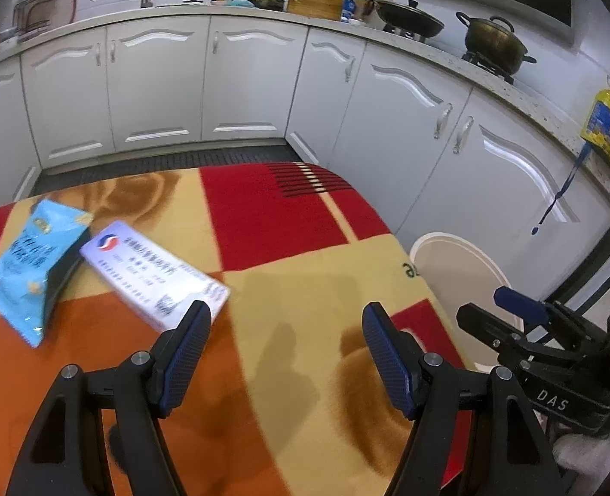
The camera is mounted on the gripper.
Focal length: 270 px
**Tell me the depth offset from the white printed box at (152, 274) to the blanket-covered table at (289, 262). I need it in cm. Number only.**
6.3

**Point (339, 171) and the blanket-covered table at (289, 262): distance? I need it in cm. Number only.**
87.5

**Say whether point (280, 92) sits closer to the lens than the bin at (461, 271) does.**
No.

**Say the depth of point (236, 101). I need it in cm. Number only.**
111.6

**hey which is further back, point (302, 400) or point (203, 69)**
point (203, 69)

